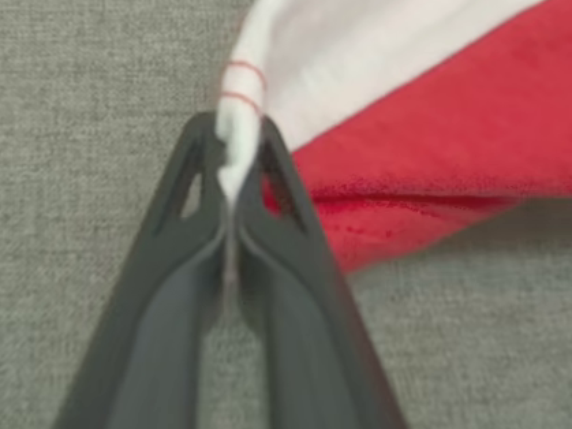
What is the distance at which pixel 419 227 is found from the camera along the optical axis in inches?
5.13

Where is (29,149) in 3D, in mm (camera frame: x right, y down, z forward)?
(-51, -13, 129)

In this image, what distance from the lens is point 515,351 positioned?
13.6cm

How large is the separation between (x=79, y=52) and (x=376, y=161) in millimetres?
68

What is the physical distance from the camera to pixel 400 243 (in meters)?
0.13

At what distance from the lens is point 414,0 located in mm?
129

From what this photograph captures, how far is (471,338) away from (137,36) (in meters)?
0.09

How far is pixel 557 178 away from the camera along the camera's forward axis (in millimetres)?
126

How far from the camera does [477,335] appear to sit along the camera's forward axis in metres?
0.14

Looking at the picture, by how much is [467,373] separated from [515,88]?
0.174 ft

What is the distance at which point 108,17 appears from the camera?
5.68 inches

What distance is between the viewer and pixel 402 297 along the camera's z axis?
0.442ft

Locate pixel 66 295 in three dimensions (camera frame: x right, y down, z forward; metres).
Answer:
(-0.040, 0.015, 0.122)

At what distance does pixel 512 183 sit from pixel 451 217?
1.3 cm

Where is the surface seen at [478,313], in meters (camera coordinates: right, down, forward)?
(0.036, 0.018, 0.137)

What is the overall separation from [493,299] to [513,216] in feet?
0.06

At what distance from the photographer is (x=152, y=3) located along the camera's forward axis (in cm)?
14.8
